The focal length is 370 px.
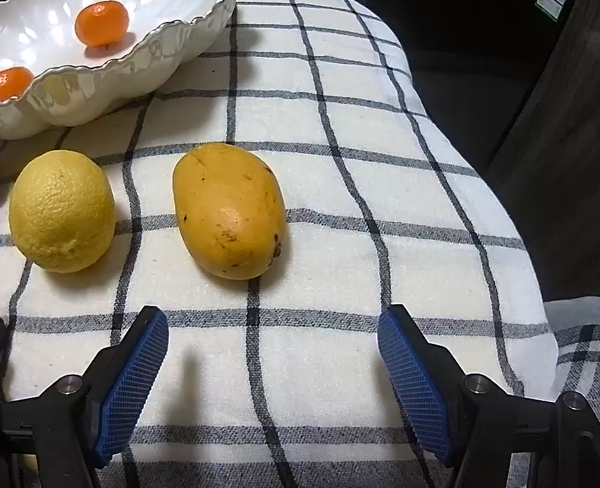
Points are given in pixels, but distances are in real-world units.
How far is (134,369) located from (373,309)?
0.111 m

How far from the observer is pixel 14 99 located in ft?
0.451

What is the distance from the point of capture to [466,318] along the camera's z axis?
0.538ft

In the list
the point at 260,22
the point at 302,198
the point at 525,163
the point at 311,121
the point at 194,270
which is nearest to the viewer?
the point at 194,270

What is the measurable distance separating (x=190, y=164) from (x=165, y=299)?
2.51 inches

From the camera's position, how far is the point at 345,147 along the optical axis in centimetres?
21.3

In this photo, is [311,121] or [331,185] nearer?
[331,185]

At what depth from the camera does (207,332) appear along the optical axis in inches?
5.97

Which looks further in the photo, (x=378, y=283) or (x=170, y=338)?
(x=378, y=283)

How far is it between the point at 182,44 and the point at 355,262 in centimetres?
15.4

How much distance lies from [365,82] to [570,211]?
0.316 metres

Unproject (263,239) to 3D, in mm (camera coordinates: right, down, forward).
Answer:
(-14, -2, 144)

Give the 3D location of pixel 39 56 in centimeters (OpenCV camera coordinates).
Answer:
(-24.4, -17.3, 24.5)

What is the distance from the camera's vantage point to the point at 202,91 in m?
0.232

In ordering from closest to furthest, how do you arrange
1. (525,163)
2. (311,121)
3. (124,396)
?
(124,396) → (311,121) → (525,163)

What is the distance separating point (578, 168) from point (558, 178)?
0.038 metres

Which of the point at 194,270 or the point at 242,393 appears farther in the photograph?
the point at 194,270

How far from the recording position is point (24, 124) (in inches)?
6.28

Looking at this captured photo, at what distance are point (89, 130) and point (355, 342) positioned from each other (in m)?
0.211

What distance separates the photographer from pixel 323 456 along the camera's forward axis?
0.422 feet

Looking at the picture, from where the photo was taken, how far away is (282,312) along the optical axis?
0.160 metres

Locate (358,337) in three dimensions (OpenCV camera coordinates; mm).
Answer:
(26, 41, 156)

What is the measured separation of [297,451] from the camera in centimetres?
12.9
